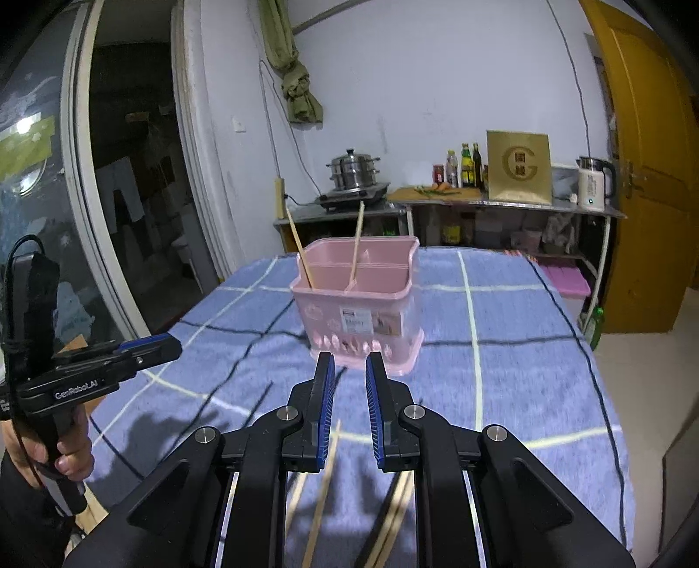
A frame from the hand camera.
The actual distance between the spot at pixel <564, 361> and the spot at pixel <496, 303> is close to 16.7 cm.
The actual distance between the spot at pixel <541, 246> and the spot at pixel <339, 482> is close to 154.5 cm.
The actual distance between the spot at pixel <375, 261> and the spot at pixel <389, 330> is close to 10.7 cm.
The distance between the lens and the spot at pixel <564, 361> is 24.8 cm.
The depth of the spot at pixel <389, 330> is 29.0 cm.
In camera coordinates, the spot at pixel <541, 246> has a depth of 120.7 cm.
